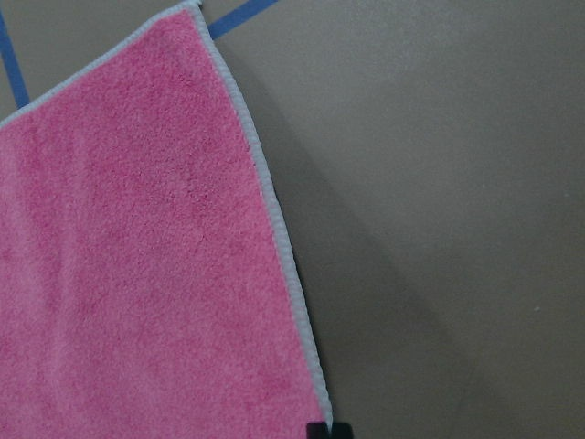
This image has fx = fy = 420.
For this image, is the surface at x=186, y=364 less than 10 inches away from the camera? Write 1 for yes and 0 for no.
1
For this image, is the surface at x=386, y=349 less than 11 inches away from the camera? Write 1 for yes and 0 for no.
1
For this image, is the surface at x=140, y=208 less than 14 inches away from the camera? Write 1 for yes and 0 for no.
1
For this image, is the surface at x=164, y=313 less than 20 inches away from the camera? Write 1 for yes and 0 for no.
1
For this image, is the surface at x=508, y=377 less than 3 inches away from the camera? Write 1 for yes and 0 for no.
0
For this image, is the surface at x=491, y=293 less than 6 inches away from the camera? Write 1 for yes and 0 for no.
0
